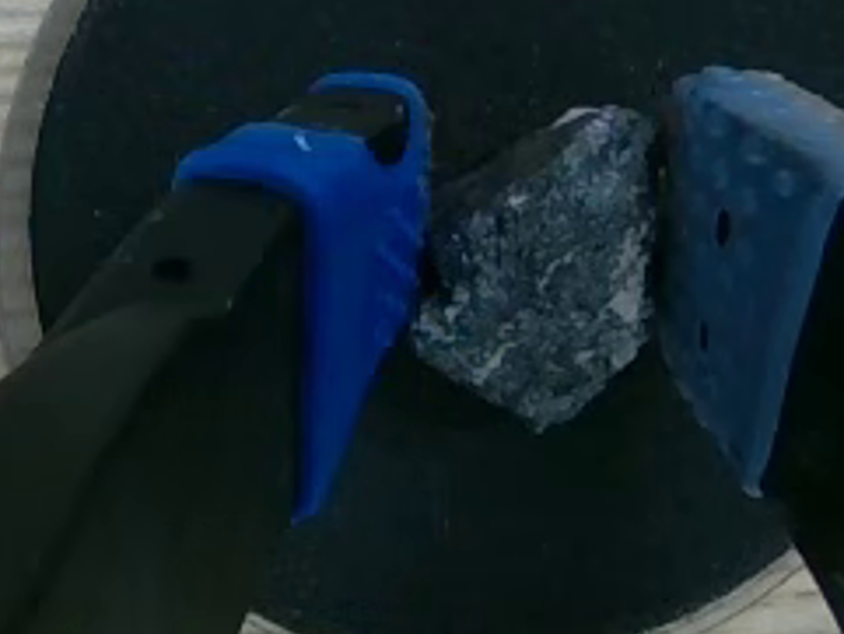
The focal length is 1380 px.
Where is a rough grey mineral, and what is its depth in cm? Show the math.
Position in the image: (541, 236)
Edges: (431, 242), (648, 281)
Size in the image = √((648 - 431)² + (281 - 242)²) = 220 px
Physical size ≈ 2.3 cm
Distance = focal length · physical size / size in the image = 1380 · 2.3 / 220 = 14.4 cm
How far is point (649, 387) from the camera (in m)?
0.137
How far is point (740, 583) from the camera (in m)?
0.141
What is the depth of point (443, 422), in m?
0.136
